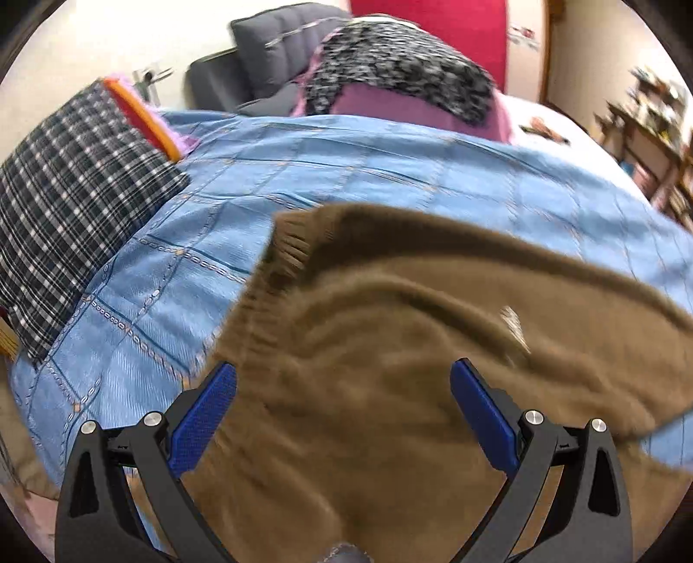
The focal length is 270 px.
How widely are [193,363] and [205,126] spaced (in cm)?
62.4

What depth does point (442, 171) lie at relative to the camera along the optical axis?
38.0 cm

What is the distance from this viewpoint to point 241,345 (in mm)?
209

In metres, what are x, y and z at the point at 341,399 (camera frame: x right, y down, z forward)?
(-0.001, 0.086, 0.190)

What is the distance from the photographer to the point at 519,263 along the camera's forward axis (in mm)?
253

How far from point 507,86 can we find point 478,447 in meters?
3.599

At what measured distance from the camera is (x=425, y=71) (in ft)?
1.938

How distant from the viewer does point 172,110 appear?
0.509 m

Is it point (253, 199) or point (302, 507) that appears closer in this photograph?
point (302, 507)

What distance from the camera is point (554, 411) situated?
5.69 inches

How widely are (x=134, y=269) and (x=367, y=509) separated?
0.394m

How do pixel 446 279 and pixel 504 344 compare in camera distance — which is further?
pixel 446 279

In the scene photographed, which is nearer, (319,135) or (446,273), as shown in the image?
(446,273)

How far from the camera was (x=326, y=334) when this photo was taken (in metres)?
0.225

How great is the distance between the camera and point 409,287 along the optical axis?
241 mm

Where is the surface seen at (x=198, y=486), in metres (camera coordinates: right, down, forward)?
(-0.112, 0.155, 0.139)

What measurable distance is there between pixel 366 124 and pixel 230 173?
275mm

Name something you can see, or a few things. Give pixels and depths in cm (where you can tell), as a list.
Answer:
- plaid pillow (65, 195)
- elastic waistband (269, 286): 23.2 cm
- pants (390, 347): 21.5 cm
